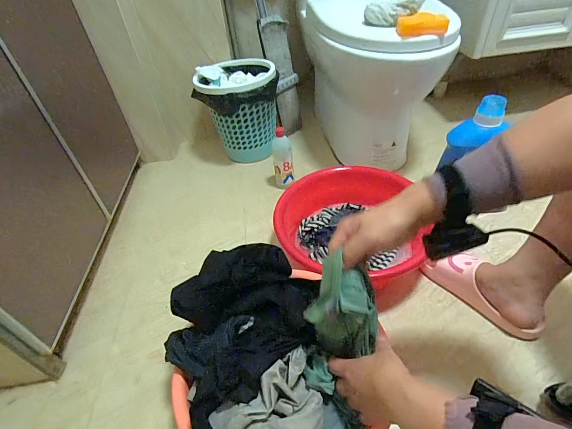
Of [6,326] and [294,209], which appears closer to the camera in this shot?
[6,326]

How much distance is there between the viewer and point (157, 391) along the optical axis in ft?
1.990

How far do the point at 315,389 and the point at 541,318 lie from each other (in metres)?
0.463

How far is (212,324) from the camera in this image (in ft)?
1.637

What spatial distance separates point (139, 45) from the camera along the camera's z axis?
0.997 meters

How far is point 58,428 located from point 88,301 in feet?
0.881

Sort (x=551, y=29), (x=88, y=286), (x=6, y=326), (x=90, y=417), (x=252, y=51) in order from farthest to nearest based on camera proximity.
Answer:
(x=252, y=51), (x=551, y=29), (x=88, y=286), (x=90, y=417), (x=6, y=326)

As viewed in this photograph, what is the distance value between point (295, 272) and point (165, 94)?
0.851m

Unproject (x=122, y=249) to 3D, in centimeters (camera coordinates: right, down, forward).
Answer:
(-45.5, 9.8, 87.2)

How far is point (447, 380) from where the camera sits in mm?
596

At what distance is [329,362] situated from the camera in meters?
0.456

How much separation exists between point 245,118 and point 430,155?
0.638 meters

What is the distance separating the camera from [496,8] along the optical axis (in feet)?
2.936

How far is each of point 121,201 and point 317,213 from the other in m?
0.644

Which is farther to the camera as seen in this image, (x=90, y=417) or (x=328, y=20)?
(x=328, y=20)

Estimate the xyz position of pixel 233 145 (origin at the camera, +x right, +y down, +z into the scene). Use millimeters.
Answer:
(-180, -235, 1069)

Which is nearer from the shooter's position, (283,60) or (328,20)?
(328,20)

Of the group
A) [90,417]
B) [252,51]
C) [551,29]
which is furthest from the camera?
[252,51]

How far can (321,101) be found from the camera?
3.718 feet

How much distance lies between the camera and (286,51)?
1086mm

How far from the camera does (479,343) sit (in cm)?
61.6

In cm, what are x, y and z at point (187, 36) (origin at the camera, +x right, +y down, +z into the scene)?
(-32.9, -59.8, 105.5)

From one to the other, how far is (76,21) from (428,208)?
3.418 ft
